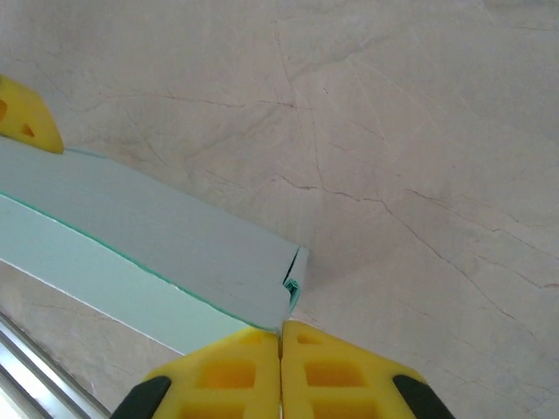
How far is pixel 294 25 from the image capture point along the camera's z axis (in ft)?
0.722

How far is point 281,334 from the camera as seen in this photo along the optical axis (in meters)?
0.081

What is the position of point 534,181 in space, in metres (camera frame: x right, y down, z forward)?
(0.132, -0.015, 0.172)

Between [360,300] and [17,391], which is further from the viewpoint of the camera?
[17,391]

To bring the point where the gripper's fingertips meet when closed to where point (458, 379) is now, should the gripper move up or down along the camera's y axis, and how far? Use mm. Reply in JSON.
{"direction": "down", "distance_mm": 57}

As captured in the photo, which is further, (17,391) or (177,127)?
(17,391)

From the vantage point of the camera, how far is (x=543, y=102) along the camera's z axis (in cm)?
17.1

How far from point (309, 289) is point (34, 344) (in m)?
0.273

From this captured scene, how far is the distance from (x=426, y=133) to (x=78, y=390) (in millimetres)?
339

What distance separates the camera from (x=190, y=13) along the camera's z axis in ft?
0.822

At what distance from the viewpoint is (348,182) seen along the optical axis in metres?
0.207

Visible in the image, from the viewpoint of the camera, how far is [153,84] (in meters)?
0.263

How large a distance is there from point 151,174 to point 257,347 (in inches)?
8.54

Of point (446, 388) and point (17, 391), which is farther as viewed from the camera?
point (17, 391)

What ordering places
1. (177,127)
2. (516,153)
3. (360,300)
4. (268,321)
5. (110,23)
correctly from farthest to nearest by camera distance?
(110,23), (177,127), (360,300), (516,153), (268,321)

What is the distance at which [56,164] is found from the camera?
0.510 ft

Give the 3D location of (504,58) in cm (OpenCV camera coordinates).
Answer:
(11.9, -7.9, 17.7)

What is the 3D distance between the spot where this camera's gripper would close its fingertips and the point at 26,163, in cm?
12.3

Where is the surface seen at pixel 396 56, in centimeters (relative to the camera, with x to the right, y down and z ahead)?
(7.0, -8.9, 19.7)

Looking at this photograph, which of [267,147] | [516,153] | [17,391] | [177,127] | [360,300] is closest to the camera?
[516,153]

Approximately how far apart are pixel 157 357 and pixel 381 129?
22.9 centimetres

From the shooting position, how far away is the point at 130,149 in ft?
0.891

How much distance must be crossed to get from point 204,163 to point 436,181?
5.96 inches

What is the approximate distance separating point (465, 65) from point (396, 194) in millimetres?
77

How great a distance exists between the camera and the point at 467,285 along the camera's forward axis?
18.3 centimetres

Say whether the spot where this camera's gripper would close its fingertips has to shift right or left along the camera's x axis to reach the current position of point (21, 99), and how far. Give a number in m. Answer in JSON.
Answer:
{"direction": "left", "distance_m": 0.119}

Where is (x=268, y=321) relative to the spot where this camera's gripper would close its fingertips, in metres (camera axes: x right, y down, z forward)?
(-0.003, -0.007, -0.005)
